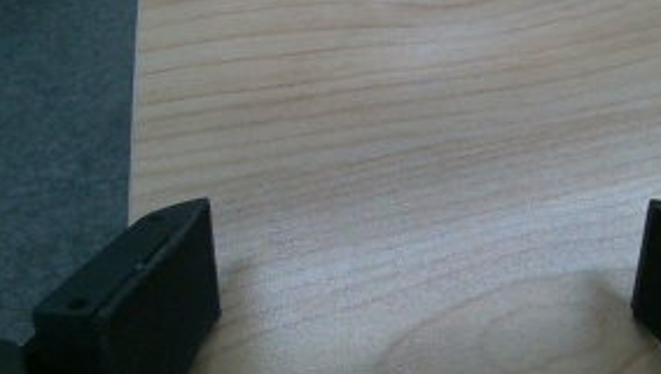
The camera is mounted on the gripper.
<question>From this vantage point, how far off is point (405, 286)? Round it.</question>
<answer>I'd estimate 10 centimetres.</answer>
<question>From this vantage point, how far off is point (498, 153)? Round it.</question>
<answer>I'd estimate 12 centimetres.</answer>
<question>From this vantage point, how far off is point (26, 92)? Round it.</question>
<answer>I'd estimate 100 centimetres.</answer>
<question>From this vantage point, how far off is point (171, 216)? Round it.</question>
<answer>I'd estimate 9 centimetres.</answer>
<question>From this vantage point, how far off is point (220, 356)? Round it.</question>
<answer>I'd estimate 10 centimetres.</answer>
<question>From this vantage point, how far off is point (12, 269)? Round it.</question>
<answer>I'd estimate 83 centimetres.</answer>
